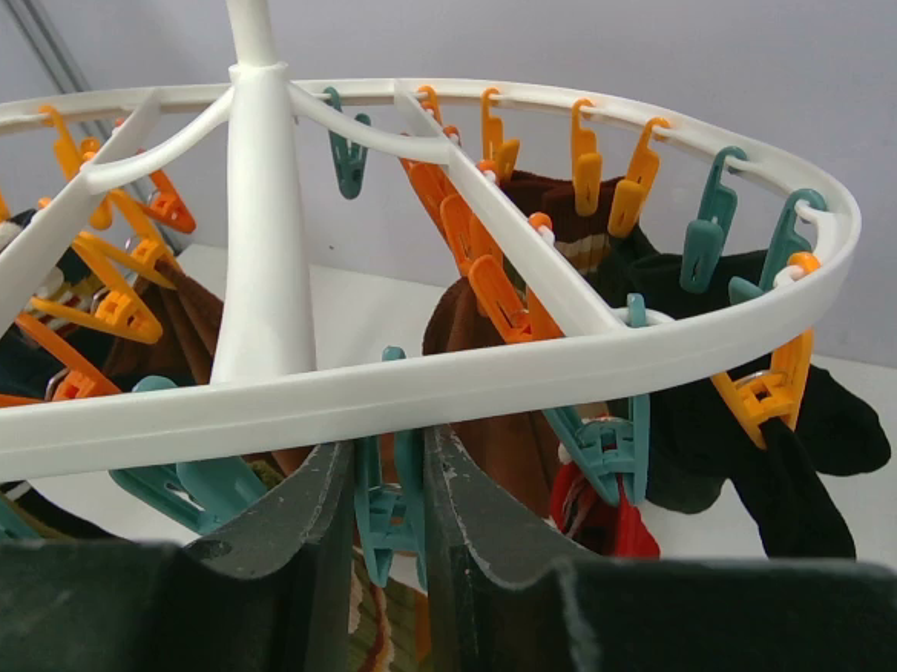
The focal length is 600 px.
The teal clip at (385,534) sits 0.152 metres from the camera.
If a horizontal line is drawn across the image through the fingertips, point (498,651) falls below it.
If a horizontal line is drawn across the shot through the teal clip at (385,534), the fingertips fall above it.
